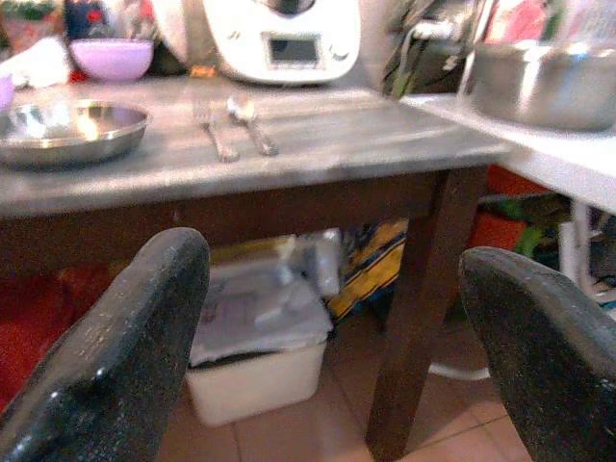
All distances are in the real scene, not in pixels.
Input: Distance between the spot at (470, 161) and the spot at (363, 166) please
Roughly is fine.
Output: They're about 0.14 m apart.
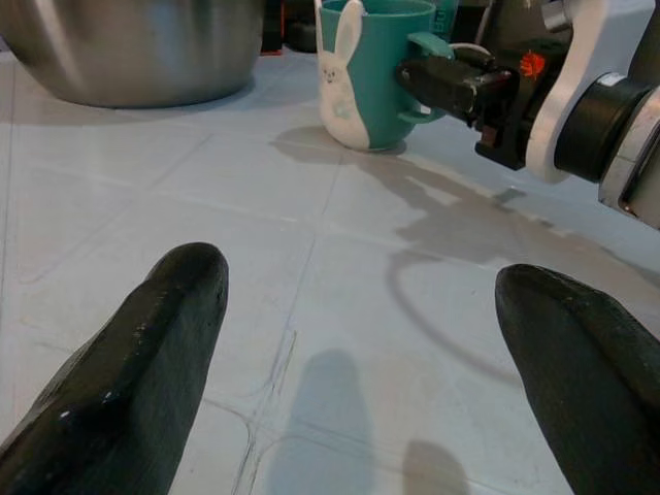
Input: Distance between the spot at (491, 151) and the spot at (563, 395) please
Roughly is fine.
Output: They're about 0.18 m apart.
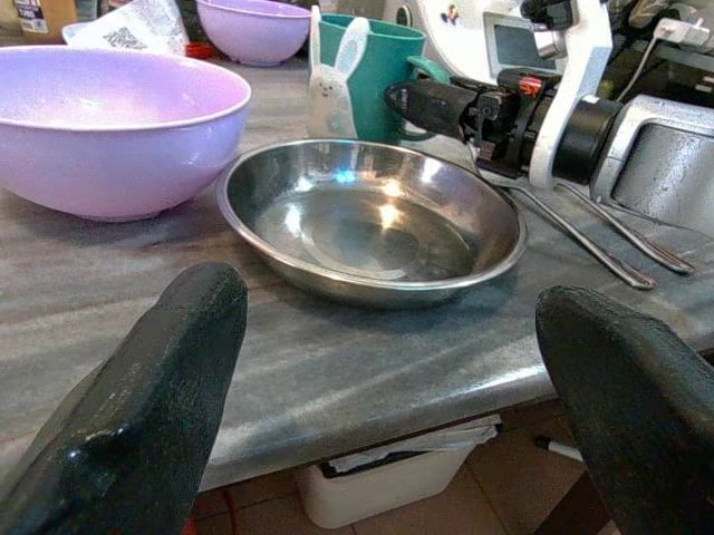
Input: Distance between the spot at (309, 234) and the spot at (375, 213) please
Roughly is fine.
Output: They're about 0.05 m apart.
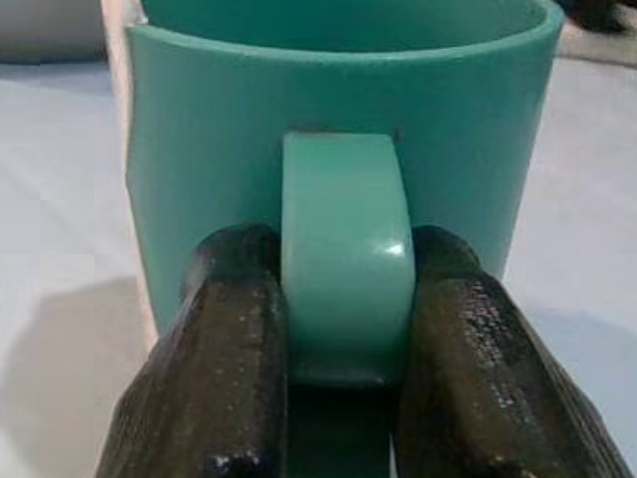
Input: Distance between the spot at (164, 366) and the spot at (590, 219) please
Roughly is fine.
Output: They're about 0.25 m apart.
